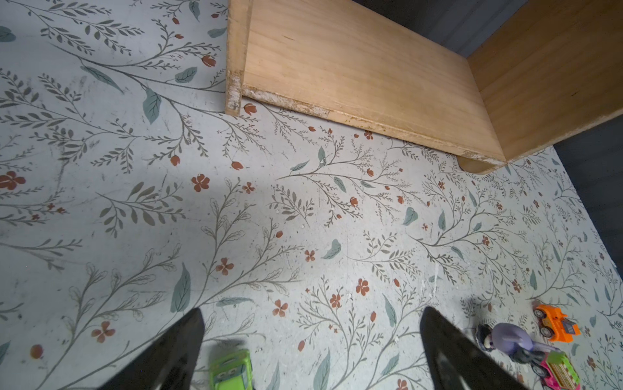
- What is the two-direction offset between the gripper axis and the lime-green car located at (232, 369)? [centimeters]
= left by 5.7; down by 8.9
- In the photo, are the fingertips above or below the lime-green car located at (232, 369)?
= above
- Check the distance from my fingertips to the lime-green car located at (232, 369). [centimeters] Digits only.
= 10.9
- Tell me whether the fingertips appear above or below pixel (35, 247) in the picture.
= below
